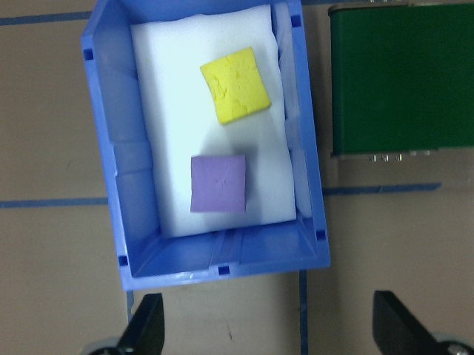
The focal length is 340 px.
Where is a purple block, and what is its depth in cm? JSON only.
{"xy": [218, 183], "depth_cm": 36.5}
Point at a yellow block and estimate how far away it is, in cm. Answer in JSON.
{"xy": [235, 84], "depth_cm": 36.3}
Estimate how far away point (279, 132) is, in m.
0.413
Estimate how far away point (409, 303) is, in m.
0.468
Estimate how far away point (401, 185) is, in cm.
45.1
